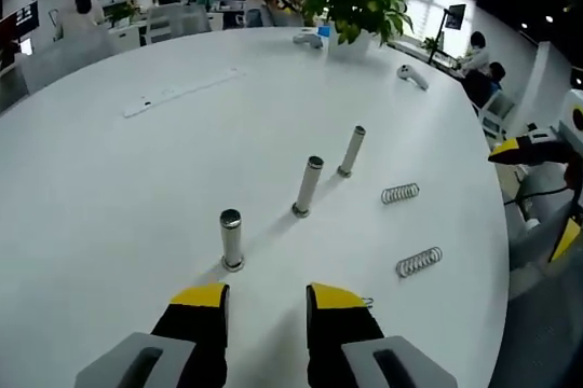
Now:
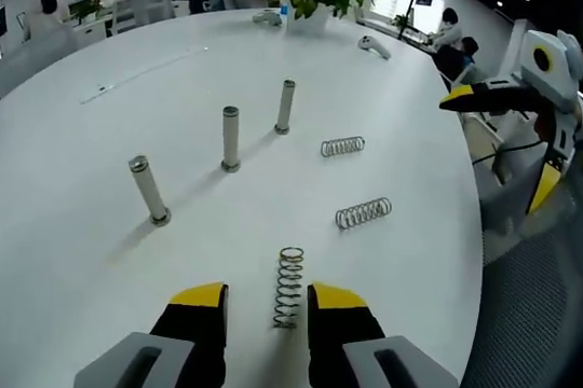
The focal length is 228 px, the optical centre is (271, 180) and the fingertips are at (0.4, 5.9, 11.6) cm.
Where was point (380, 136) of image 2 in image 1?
[428, 179]
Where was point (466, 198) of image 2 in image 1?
[498, 240]
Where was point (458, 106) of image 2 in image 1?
[504, 158]
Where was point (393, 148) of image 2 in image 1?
[440, 192]
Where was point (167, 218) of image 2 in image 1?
[242, 264]
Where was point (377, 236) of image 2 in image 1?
[429, 284]
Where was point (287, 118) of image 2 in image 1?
[352, 161]
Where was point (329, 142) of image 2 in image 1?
[390, 190]
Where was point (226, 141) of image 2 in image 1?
[303, 188]
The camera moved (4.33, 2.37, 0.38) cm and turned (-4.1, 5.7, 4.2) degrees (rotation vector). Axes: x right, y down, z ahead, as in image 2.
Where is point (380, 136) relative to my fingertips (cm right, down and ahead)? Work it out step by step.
Match in image 1: (428, 179)
Lens distortion: too large to triangulate
Estimated depth ~ 26.7 cm
Right of the camera ~ 14.2 cm
Down from the camera ~ -5.7 cm
From the fingertips = (right, down, depth) - fingertips = (14.2, -5.7, 26.7) - (0.4, 5.9, 11.6) = (13.8, -11.6, 15.1) cm
Would the fingertips close on that exact spot? no
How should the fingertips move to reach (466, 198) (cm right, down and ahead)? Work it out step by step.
Match in image 1: (498, 240)
Lens distortion: too large to triangulate
Estimated depth ~ 21.1 cm
Right of the camera ~ 25.1 cm
Down from the camera ~ 2.4 cm
From the fingertips = (right, down, depth) - fingertips = (25.1, 2.4, 21.1) - (0.4, 5.9, 11.6) = (24.7, -3.5, 9.5) cm
Would the fingertips close on that exact spot? no
